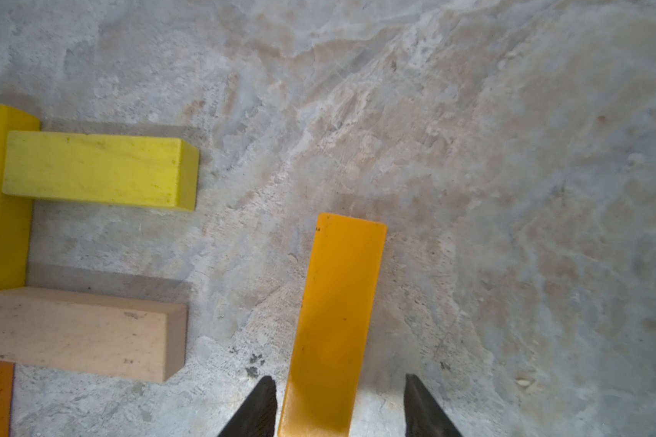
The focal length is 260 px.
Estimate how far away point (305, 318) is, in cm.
10.6
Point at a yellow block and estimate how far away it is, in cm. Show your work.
Position in the image: (348, 240)
Endpoints: (297, 327), (366, 340)
Apparent size = √((366 − 297)² + (340 − 327)²) = 70 px
Physical size ≈ 2.8 cm
Depth = focal length × physical size / apparent size = 260 × 2.8 / 70 = 10.4 cm
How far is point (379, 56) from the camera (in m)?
0.124
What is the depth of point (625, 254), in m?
0.112
